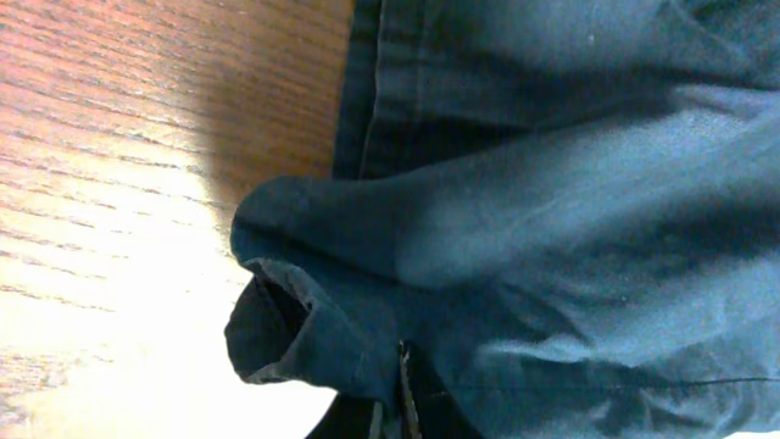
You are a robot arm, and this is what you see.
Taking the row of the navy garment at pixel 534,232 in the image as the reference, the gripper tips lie below it.
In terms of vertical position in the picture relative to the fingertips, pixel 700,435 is further down.
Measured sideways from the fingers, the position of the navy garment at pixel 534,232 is 5.0 cm to the right.
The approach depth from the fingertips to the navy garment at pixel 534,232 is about 5.2 cm.
